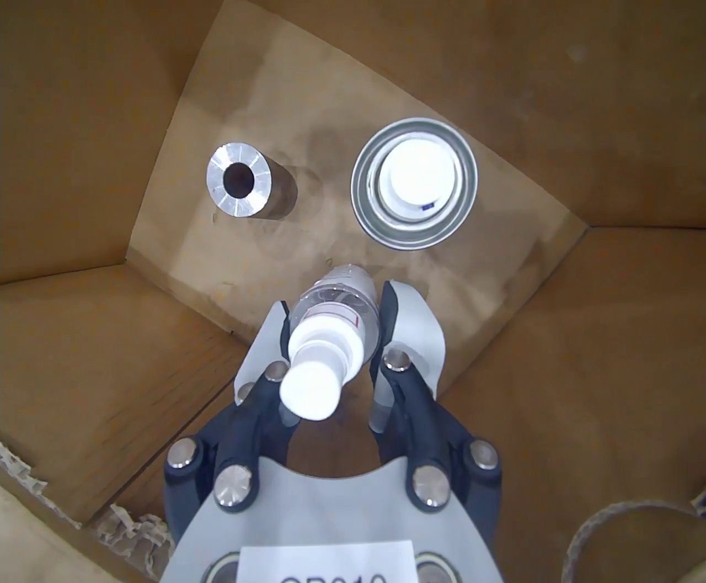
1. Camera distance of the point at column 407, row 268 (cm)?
19.3
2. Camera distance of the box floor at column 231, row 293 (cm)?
22.0
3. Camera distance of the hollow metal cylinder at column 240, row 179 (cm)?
15.3
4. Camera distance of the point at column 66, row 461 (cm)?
10.6
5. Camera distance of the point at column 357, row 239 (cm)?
19.3
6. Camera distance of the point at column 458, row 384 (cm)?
19.8
